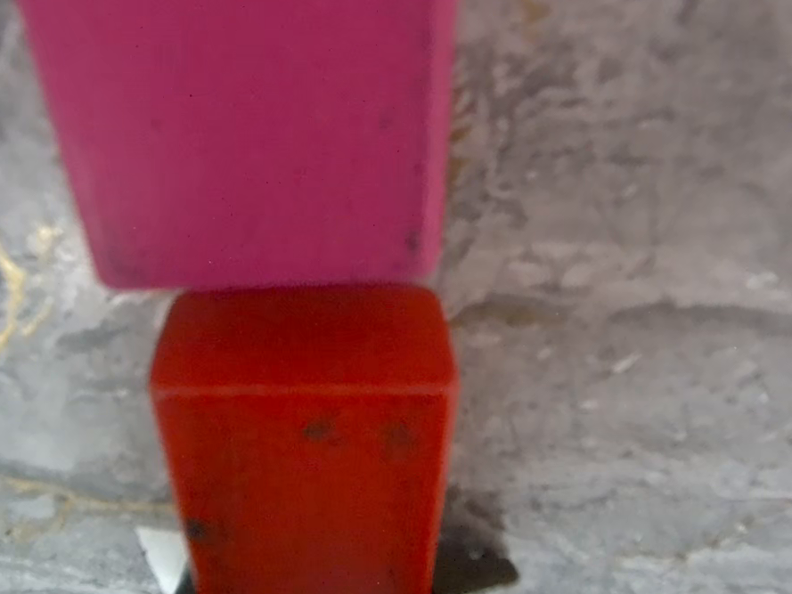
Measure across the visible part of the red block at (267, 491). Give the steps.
True span ~ 2.7 cm
Edge pixels: (173, 491), (444, 491)
Span in pixels = 444 - 173 = 271 px
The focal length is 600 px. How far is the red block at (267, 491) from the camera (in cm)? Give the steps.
Depth = focal length * true span / span in pixels = 600 * 2.7 / 271 = 6.0 cm
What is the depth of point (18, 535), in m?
0.09
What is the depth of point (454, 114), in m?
0.06
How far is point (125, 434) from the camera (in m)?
0.08
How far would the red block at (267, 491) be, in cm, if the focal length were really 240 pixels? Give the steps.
Depth = focal length * true span / span in pixels = 240 * 2.7 / 271 = 2.4 cm
